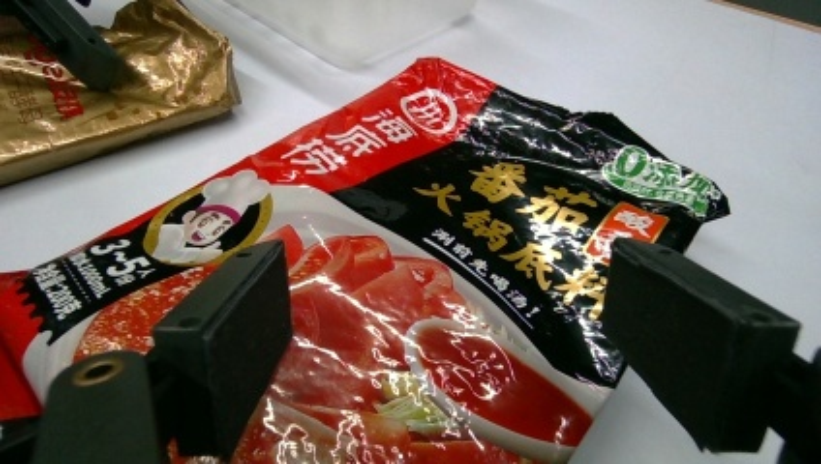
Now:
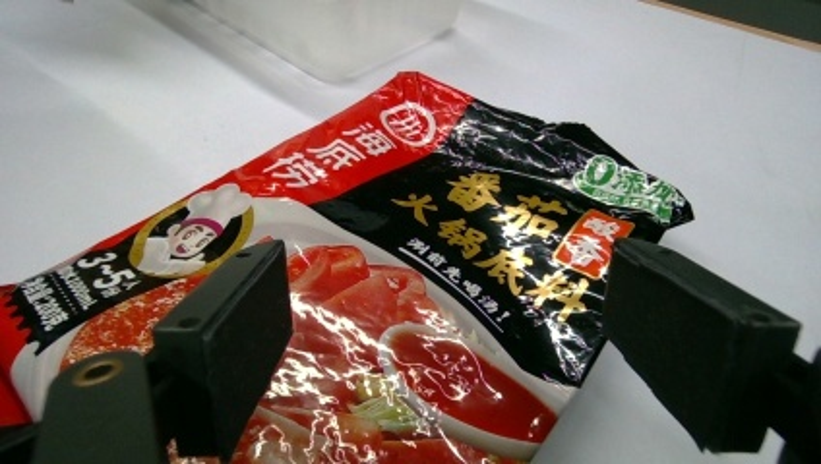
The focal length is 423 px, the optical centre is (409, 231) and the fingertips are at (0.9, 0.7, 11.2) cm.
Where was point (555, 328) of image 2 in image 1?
[586, 325]
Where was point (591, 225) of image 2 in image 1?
[622, 218]
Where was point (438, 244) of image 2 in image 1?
[463, 235]
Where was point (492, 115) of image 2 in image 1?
[518, 103]
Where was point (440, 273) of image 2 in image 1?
[466, 265]
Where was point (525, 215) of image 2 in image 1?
[552, 207]
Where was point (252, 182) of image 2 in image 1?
[270, 169]
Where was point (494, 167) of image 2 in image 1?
[519, 157]
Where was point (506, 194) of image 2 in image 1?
[532, 184]
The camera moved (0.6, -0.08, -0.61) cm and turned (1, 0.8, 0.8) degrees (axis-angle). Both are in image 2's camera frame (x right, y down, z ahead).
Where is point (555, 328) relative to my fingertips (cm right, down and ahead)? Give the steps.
Same point in image 1: (586, 325)
Lens distortion: small
Without the rotation = (586, 325) rotated by (-1, -0.8, -0.8) degrees = (581, 330)
Parallax in x = 581 - 555 = 26 px
Pixels from centre = 581 - 409 = 172 px
Depth = (focal length * move right - pixels from centre * move ahead) / parallax = (423 * 0.6 - 172 * (-0.61)) / 26 = (253.8 - (-104.92)) / 26 = 358.72 / 26 = 13.8 cm
Right of the camera = (x - centre x) * depth / focal length = (555 - 409) * 13.8 / 423 = 4.8 cm
Down from the camera = (y - centre y) * depth / focal length = (328 - 231) * 13.8 / 423 = 3.2 cm
From the fingertips = (right, down, depth) - fingertips = (4.8, 3.2, 13.8) - (0.9, 0.7, 11.2) = (3.9, 2.5, 2.6) cm
If I closed now, would that point be between the fingertips? no
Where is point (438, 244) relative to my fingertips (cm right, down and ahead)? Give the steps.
Same point in image 1: (463, 235)
Lens distortion: small
Without the rotation = (463, 235) rotated by (-1, -0.8, -0.8) degrees = (457, 242)
Parallax in x = 457 - 438 = 19 px
Pixels from centre = 457 - 409 = 48 px
Depth = (focal length * move right - pixels from centre * move ahead) / parallax = (423 * 0.6 - 48 * (-0.61)) / 19 = (253.8 - (-29.28)) / 19 = 283.08 / 19 = 14.9 cm
Right of the camera = (x - centre x) * depth / focal length = (438 - 409) * 14.9 / 423 = 1.0 cm
Down from the camera = (y - centre y) * depth / focal length = (244 - 231) * 14.9 / 423 = 0.5 cm
From the fingertips = (right, down, depth) - fingertips = (1.0, 0.5, 14.9) - (0.9, 0.7, 11.2) = (0.1, -0.2, 3.7) cm
If I closed now, would that point be between the fingertips? no
